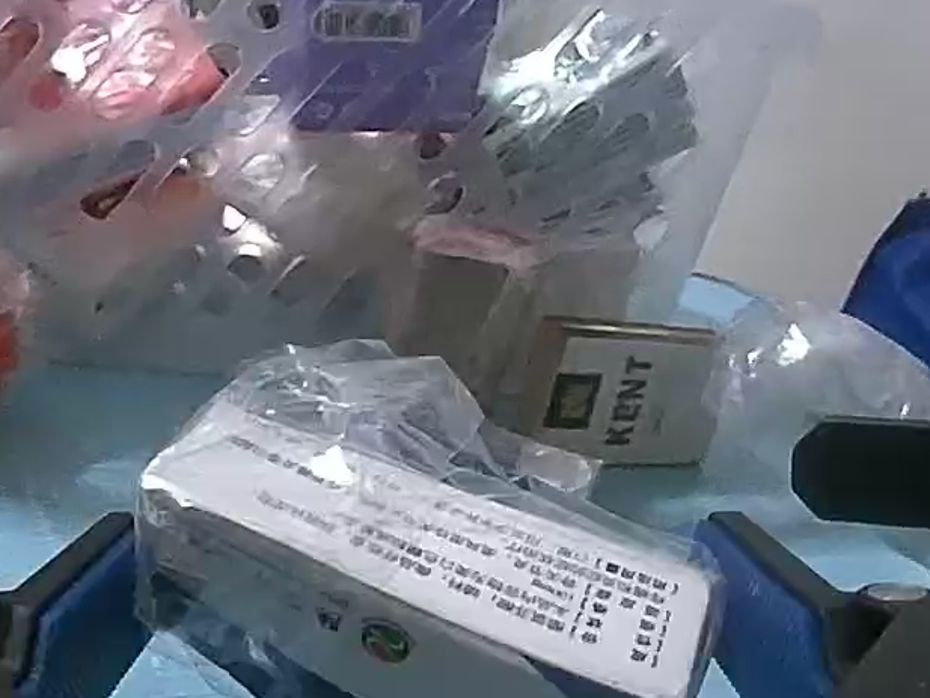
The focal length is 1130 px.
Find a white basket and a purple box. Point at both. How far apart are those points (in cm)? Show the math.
White basket: at (291, 246), depth ≈ 29.9 cm
Purple box: at (385, 48), depth ≈ 27.9 cm
Gap across the image ≈ 5.5 cm
Depth gap = 29.9 − 27.9 = 2.0 cm
Distance = √(gap across the image² + depth gap²) = √(5.5² + 2.0²) = 5.9 cm
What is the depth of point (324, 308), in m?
0.310
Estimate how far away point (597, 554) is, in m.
0.128
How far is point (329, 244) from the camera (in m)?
0.302
